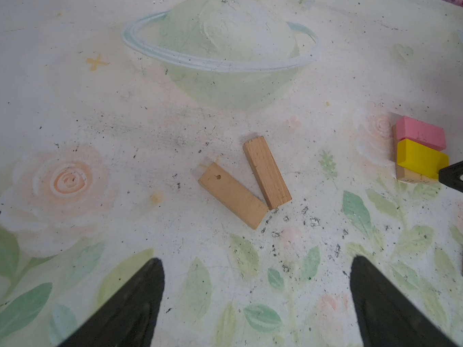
**What lateral correction lines the TCP up with the yellow block seen at (417, 158) (centimetres)?**
Right 19.9 cm.

**How far do the fingertips need to slide left or right to match up with the small tan block seen at (218, 182) (centimetres)?**
Left 4.0 cm.

**From the wrist camera, does the pink block seen at (413, 129) show up left or right of the gripper?**
Right.

**How far past the fingertips, in the pointing direction, is the yellow block seen at (417, 158) (centimetres)?**
18.0 cm.

